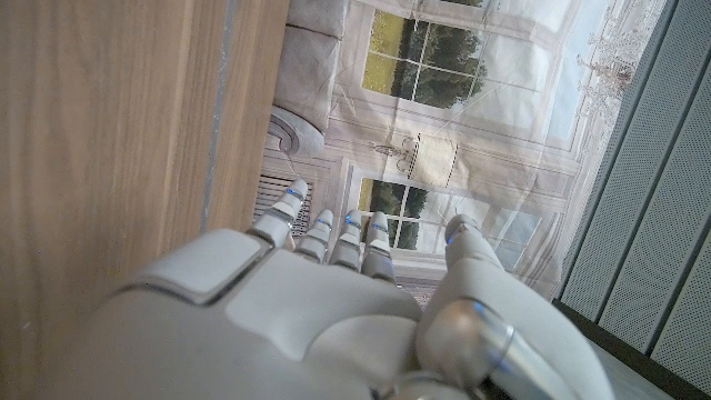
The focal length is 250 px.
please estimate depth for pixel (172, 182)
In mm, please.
248 millimeters

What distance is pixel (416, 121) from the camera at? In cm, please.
60.5 centimeters

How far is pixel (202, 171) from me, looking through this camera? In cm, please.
30.2 centimeters

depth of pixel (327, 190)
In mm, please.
629 millimeters

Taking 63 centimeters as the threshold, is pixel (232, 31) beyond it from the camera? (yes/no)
no

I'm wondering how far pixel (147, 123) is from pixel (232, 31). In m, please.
0.177 meters

